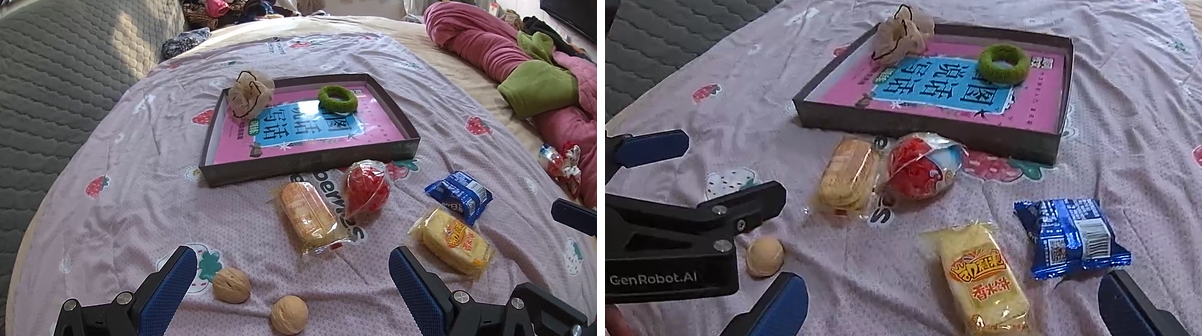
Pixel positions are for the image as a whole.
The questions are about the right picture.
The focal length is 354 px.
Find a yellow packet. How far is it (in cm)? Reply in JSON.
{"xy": [988, 287], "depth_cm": 19.7}
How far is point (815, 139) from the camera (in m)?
0.368
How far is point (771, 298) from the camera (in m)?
0.093
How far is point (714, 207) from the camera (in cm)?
12.2
